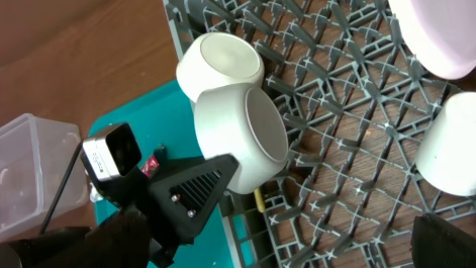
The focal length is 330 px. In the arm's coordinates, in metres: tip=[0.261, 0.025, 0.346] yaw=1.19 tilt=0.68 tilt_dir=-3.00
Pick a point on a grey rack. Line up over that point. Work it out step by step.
Grey rack: pixel (315, 41)
Where the gripper would land: (384, 176)
Offset right in the picture ≈ -0.085 m
Offset up in the picture ≈ 0.186 m
Picture right, in the arm's axes = (cos(yaw), sin(yaw)) = (cos(1.19), sin(1.19)) = (0.372, 0.928)
Picture up, in the arm's axes = (-sin(yaw), cos(yaw)) = (-0.928, 0.372)
Move = offset right × picture right + offset up × picture up = -0.085 × (0.372, 0.928) + 0.186 × (-0.928, 0.372) = (-0.204, -0.010) m
Goal = tip + move = (0.261, 0.025) + (-0.204, -0.010) = (0.057, 0.015) m
Distance to move = √((-0.204)² + (-0.010)²) = 0.204 m
Already lined up (within 0.02 m)? 0.204 ≥ 0.02, so no
